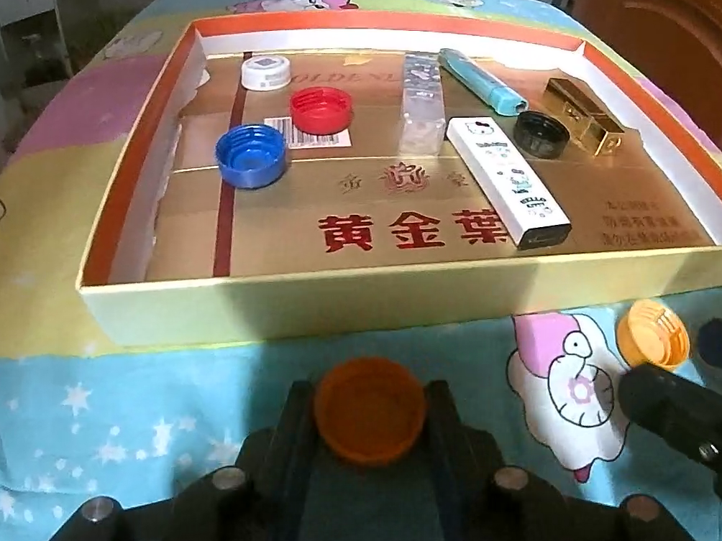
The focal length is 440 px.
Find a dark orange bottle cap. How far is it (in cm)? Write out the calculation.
Pixel: (370, 411)
Opposite edges: (359, 466), (378, 357)
Size in the image = sqrt((378 - 359)^2 + (466 - 357)^2) = 111 px
Actual size: about 3.0 cm
Depth = focal length * actual size / size in the image = 440 * 3.0 / 111 = 11.9 cm
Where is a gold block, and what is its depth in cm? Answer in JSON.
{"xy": [584, 116], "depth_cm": 22.5}
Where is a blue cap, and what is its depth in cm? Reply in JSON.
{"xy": [252, 154], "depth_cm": 18.1}
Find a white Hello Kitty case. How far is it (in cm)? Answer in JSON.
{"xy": [510, 181], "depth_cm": 17.8}
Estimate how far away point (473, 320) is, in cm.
14.7
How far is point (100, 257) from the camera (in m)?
0.119
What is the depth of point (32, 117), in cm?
88.6
